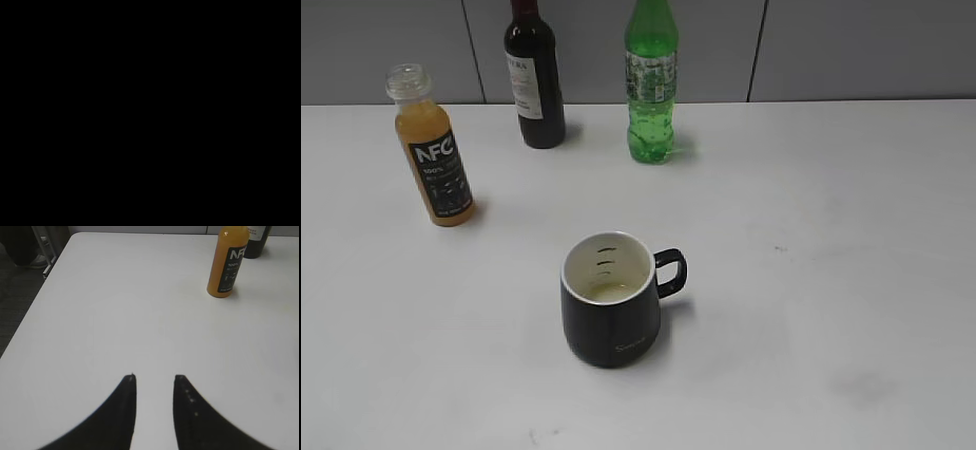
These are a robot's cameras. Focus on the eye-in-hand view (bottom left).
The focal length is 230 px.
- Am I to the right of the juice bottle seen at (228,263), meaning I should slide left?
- nope
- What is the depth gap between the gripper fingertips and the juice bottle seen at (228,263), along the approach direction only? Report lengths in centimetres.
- ~35.9 cm
